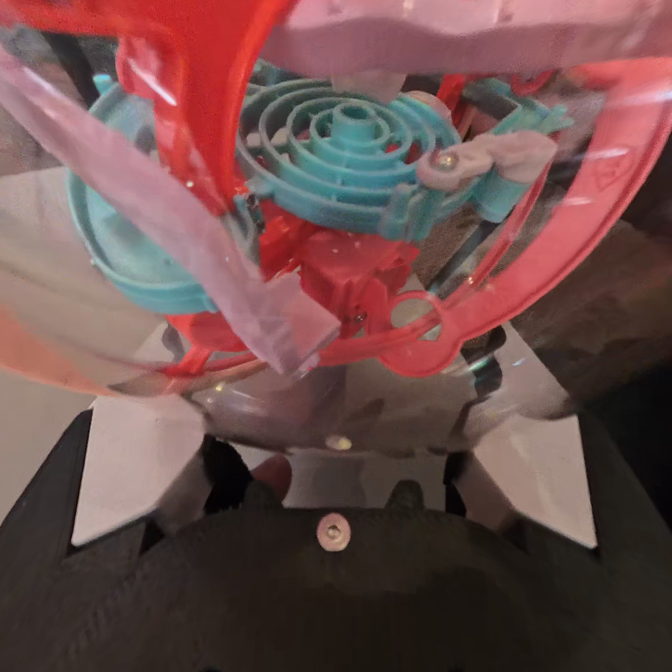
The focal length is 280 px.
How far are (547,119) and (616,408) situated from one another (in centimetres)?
27.2

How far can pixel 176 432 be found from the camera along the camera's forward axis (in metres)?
0.071

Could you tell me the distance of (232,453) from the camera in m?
0.083

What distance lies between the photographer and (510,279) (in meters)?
0.051

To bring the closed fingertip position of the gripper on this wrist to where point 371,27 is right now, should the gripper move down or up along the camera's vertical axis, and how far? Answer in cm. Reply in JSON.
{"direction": "up", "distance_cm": 1.7}

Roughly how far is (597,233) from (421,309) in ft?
0.100

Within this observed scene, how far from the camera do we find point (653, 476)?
0.633 feet

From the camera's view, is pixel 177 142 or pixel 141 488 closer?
pixel 177 142

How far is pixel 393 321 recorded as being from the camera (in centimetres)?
5.6

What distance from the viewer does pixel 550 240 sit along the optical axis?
4.8 cm

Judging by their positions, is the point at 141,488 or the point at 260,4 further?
the point at 141,488

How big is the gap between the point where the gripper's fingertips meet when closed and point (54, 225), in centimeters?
11.9

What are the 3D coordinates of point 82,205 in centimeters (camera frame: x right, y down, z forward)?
(-3.6, -1.8, 4.0)

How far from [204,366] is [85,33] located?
0.148 feet

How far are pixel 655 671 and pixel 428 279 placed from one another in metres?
0.064

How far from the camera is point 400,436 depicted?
6.9cm

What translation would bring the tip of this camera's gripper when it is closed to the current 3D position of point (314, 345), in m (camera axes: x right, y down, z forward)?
(-0.004, 0.017, -0.100)

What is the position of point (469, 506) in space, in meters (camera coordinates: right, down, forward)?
(0.032, 0.041, 0.067)

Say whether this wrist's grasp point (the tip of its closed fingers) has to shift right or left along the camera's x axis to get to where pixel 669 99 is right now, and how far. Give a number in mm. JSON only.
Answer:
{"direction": "right", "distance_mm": 44}

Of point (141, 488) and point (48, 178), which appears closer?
point (48, 178)

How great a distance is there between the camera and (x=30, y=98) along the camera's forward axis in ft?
0.104

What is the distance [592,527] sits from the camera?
0.175 ft

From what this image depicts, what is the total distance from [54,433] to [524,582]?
23.6 centimetres

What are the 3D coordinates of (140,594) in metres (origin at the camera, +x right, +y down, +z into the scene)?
(-0.029, 0.039, 0.042)
